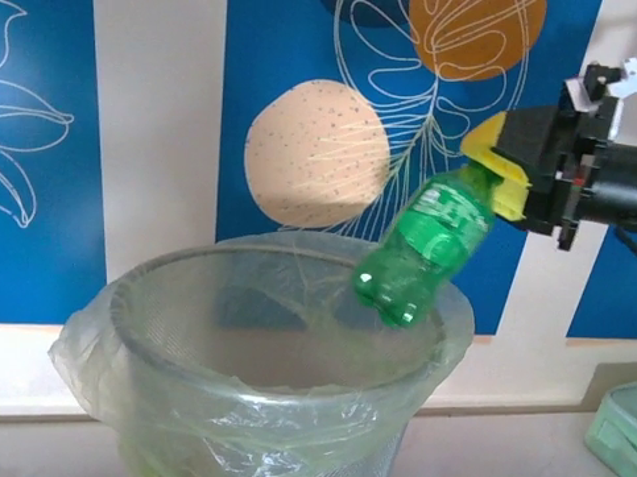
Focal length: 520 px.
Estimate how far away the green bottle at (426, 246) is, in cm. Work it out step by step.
True size ≈ 13.0 cm
Opposite edges: (376, 309), (488, 170)
Size in pixels = √((488 - 376)² + (309 - 170)²) = 179 px
Distance = focal length × true size / size in pixels = 520 × 13.0 / 179 = 37.8 cm
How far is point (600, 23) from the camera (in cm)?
59.6
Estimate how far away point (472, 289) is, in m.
0.731
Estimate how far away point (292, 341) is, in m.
0.562
